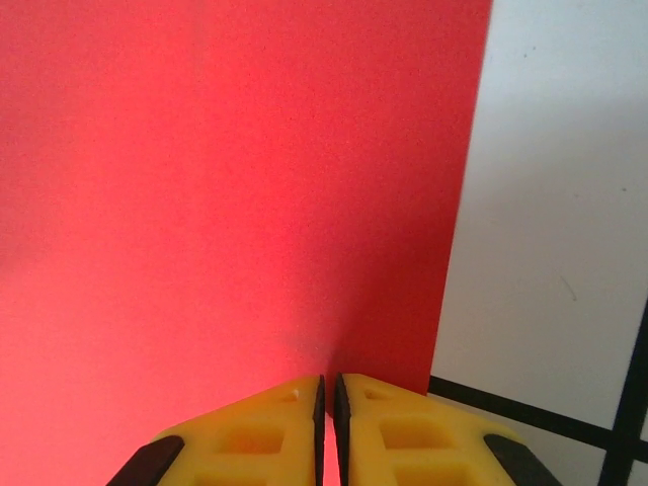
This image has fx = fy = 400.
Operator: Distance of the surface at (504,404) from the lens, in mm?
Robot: 77 millimetres
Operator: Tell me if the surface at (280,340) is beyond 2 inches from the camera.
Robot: yes
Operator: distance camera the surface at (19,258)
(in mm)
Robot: 145 millimetres
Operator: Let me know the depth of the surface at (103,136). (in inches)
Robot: 5 inches
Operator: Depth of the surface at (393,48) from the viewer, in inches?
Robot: 3 inches
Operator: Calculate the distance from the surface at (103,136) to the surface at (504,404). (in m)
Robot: 0.12 metres
